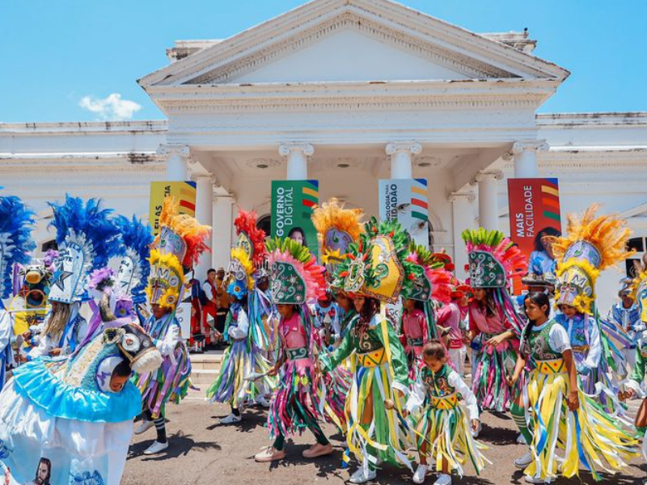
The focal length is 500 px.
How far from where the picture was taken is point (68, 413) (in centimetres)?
268

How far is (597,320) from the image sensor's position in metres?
5.87

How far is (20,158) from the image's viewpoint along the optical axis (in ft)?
62.8

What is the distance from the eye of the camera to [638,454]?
182 inches

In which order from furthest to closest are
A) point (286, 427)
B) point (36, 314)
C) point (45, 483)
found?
point (36, 314), point (286, 427), point (45, 483)

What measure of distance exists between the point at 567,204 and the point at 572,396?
656 inches

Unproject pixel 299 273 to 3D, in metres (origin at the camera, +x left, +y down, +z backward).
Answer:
(0.28, 0.36, -5.80)

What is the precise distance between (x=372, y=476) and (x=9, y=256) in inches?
199

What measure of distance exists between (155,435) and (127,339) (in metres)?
4.28

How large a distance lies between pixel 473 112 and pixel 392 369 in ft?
43.5

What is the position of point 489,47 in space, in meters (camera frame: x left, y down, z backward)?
(-5.16, -6.08, -15.89)

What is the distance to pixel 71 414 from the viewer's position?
2.68 metres

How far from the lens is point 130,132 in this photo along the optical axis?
1996 cm

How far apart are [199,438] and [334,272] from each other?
2951 millimetres

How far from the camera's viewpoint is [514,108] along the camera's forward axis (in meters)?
16.0

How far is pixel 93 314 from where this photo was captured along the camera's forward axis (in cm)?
532

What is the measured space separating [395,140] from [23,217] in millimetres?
11660

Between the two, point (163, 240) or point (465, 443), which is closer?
point (465, 443)

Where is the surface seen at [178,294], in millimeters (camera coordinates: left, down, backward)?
(1811, 649, -6223)

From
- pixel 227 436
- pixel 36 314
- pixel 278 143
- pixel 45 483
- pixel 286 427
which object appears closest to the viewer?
pixel 45 483

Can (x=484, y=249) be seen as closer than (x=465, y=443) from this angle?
No

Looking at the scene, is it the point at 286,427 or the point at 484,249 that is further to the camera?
the point at 484,249

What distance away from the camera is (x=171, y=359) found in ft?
19.4
